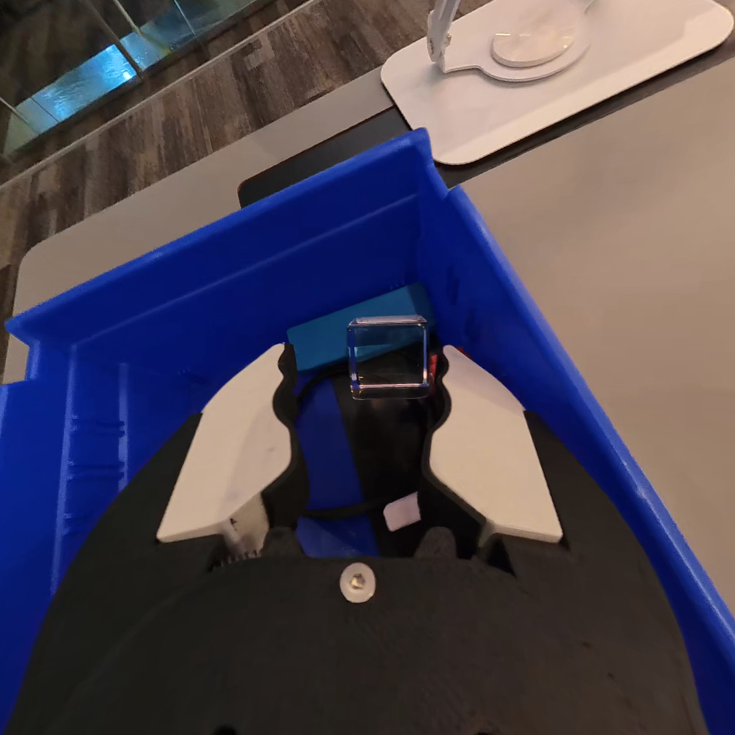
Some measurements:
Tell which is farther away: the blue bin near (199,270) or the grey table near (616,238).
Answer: the grey table
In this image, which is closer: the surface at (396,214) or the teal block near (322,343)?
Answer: the surface at (396,214)
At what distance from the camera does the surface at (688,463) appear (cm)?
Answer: about 15 cm
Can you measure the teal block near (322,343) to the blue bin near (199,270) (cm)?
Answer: about 8 cm
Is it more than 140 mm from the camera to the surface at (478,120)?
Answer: yes
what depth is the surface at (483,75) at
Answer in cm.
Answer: about 26 cm
